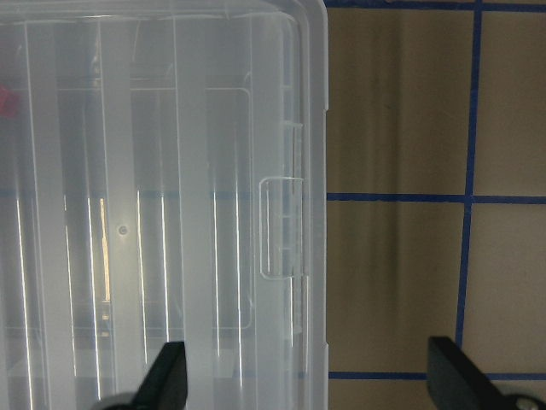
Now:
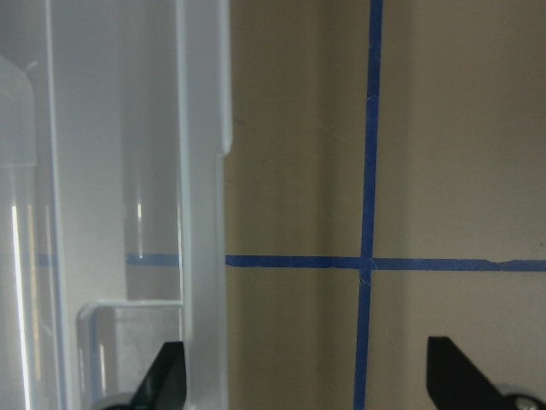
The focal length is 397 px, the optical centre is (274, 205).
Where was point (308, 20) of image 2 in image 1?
[433, 42]
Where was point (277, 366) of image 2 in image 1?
[409, 268]
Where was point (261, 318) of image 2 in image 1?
[399, 235]
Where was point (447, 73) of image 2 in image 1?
[522, 75]
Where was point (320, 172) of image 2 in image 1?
[439, 139]
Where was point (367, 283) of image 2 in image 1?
[469, 211]
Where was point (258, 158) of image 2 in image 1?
[399, 131]
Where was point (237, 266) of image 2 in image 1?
[385, 201]
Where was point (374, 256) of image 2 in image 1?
[473, 194]
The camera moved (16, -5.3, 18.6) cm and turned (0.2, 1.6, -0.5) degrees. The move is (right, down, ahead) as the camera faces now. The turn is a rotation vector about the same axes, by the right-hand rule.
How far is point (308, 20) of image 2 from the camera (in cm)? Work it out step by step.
Match in image 1: (433, 42)
Lens distortion: small
Corrected for the turn = (433, 42) rotated by (-0.2, -1.6, 0.5) degrees = (421, 47)
Parallax in x = 421 − 308 = 113 px
Pixels from centre = 421 − 274 = 147 px
Depth = (focal length × move right − pixels from centre × move ahead) ÷ parallax = (397 × 16 − 147 × 18.6) ÷ 113 = (6352 − 2734.2) ÷ 113 = 3617.8 ÷ 113 = 32.0 cm
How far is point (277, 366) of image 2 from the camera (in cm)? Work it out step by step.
Match in image 1: (409, 268)
Lens distortion: small
Corrected for the turn = (409, 268) rotated by (-0.2, -1.6, 0.5) degrees = (396, 270)
Parallax in x = 396 − 277 = 119 px
Pixels from centre = 396 − 274 = 122 px
Depth = (focal length × move right − pixels from centre × move ahead) ÷ parallax = (397 × 16 − 122 × 18.6) ÷ 119 = (6352 − 2269.2) ÷ 119 = 4082.8 ÷ 119 = 34.3 cm
